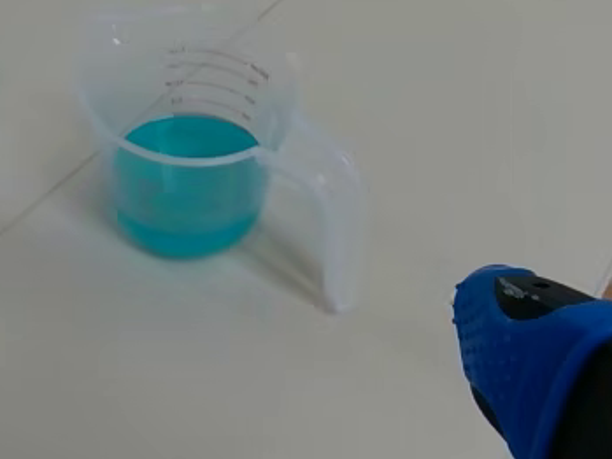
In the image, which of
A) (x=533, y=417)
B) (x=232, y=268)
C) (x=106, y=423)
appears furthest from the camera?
(x=232, y=268)

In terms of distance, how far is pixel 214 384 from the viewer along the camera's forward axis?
30.3cm

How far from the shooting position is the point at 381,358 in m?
0.321

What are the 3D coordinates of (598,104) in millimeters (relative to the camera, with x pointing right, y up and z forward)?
(177, 76, 440)

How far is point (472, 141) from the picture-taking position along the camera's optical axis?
1.347 ft

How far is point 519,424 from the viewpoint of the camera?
99 mm

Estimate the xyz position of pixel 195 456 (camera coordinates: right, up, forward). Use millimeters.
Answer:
(-47, -96, 283)

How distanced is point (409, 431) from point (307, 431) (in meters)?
0.045

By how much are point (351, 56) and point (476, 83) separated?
7.8 centimetres

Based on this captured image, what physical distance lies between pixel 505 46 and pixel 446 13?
0.047 meters

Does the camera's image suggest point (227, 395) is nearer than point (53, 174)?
Yes

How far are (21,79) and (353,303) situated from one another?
0.788ft

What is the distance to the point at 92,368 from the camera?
0.984 feet

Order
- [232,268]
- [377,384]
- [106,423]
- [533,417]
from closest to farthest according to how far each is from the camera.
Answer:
[533,417], [106,423], [377,384], [232,268]

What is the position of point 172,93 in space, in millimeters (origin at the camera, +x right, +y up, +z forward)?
(-67, 68, 343)

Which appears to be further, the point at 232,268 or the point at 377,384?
the point at 232,268

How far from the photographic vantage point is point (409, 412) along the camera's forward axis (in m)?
0.307

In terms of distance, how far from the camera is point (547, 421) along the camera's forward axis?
0.305 ft

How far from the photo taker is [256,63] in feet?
1.069

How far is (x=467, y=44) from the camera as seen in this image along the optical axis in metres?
0.462

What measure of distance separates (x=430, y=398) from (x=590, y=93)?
23.9 cm

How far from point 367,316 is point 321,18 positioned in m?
0.225

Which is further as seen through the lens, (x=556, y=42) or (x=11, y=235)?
(x=556, y=42)
